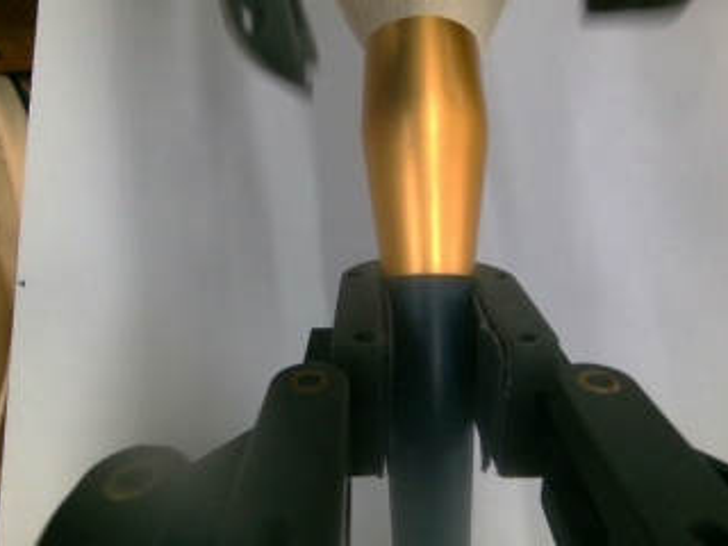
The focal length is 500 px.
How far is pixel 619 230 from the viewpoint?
155 millimetres

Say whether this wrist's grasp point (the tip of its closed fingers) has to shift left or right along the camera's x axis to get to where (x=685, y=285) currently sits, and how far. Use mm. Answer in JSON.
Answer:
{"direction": "right", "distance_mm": 89}

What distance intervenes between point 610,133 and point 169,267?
151mm

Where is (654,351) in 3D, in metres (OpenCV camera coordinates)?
(0.090, 0.024, 0.149)

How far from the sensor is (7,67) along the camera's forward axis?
26.5cm

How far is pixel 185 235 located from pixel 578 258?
0.419 ft

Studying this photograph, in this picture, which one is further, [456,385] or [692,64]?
[692,64]

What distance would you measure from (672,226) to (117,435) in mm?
188

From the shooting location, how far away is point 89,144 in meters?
0.171

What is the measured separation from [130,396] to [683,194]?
0.188 metres

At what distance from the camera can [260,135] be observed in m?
0.168

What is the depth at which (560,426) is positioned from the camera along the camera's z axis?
0.200 ft

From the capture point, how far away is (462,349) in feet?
0.251

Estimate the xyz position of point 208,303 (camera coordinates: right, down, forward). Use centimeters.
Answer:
(-5.0, 1.0, 16.1)

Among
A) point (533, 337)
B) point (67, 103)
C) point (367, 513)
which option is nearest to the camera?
point (533, 337)

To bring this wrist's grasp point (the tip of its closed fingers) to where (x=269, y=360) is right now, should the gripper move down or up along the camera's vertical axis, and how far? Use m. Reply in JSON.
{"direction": "down", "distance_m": 0.021}

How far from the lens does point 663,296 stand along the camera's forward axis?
151mm

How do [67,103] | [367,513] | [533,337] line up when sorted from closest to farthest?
[533,337]
[367,513]
[67,103]

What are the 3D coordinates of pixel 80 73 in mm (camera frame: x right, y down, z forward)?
(-99, -70, 175)

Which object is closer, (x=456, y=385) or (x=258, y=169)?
(x=456, y=385)

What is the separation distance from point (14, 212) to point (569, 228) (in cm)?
24.9

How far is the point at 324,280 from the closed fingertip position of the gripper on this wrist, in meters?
0.053

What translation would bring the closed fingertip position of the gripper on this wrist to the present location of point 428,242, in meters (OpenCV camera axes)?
(-0.002, -0.011, -0.037)

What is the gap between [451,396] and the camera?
2.95 inches

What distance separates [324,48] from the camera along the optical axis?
170 mm

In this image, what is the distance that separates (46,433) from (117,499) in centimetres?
13.3

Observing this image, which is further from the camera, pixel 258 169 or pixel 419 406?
pixel 258 169
